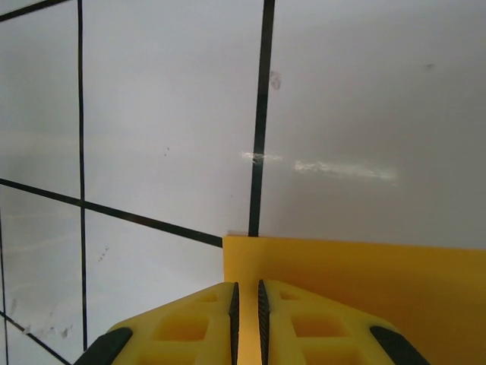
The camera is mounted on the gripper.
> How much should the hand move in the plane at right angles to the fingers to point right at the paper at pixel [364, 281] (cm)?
right by 3.2 cm / up by 1.0 cm
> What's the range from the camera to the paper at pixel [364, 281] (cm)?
8.4 cm
